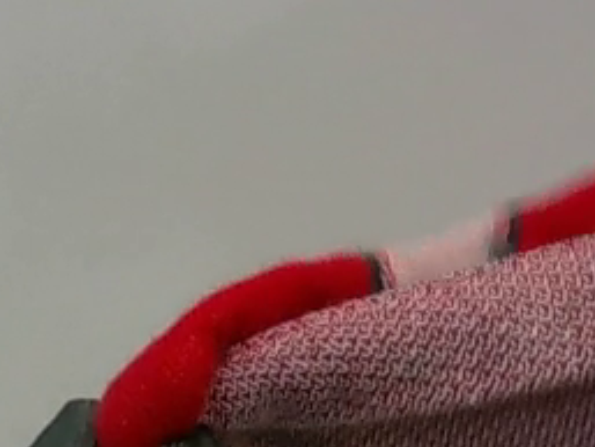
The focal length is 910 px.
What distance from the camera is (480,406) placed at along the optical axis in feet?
0.433

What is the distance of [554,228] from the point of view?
0.142 m

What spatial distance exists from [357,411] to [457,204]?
22.65 inches

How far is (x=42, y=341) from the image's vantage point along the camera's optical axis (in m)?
0.665

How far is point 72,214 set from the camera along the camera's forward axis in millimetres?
619

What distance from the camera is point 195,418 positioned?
12.3 centimetres

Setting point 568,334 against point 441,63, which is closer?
point 568,334

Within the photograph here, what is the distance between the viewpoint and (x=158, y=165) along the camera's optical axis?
61.8 cm

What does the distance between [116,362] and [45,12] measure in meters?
0.276

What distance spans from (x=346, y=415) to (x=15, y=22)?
47.8cm

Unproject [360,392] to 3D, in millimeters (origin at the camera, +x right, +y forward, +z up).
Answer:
(9, 128, -24)

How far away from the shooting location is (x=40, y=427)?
70.5 cm

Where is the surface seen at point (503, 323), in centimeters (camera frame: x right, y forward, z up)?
(2.8, 12.9, -1.4)

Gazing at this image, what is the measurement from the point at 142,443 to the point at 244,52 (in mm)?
494

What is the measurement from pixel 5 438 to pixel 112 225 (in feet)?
0.704

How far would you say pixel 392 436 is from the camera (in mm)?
133

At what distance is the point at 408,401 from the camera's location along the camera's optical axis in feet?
0.428

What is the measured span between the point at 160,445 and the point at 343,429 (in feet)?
0.093

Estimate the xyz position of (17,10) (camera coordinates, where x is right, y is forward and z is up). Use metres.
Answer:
(-0.169, 0.543, 0.129)
